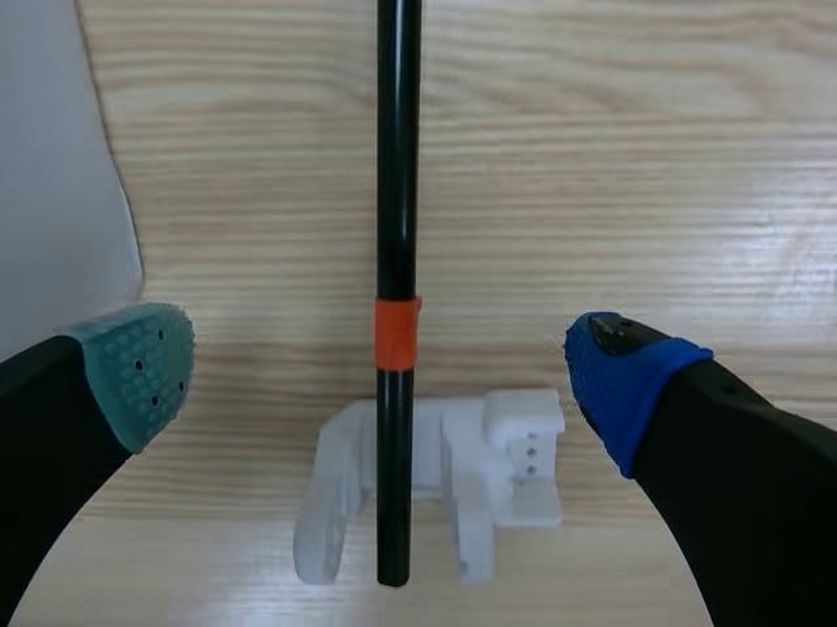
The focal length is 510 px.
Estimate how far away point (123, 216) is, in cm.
16.7
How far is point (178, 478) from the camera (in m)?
0.208
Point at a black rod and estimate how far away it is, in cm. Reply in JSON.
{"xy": [396, 157], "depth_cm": 13.3}
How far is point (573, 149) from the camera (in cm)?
16.0
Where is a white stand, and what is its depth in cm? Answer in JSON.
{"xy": [445, 482], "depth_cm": 17.8}
